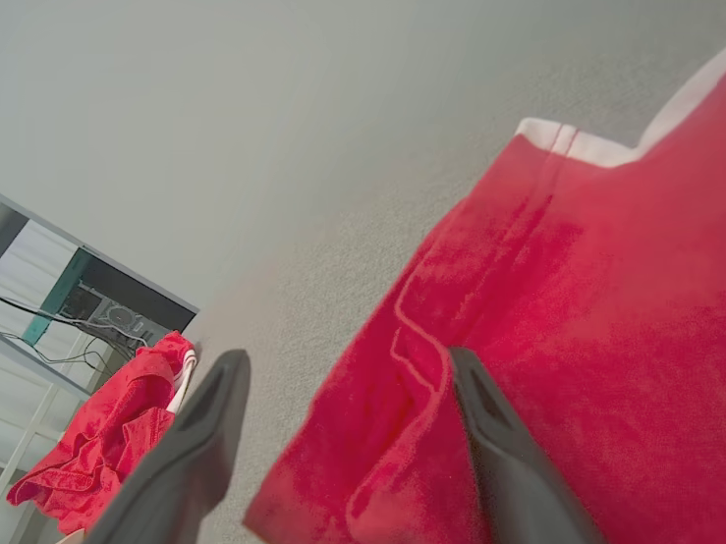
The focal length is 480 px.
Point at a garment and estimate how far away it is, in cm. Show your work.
Location: (119, 425)
Edge pixels: (45, 514), (192, 344)
Size in the image = √((192 − 45)² + (514 − 344)²) = 225 px
True size ≈ 19.7 cm
Depth = focal length × true size / size in the image = 480 × 19.7 / 225 = 42.0 cm
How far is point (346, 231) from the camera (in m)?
0.344
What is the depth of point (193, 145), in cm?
70.7
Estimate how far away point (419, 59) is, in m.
0.559
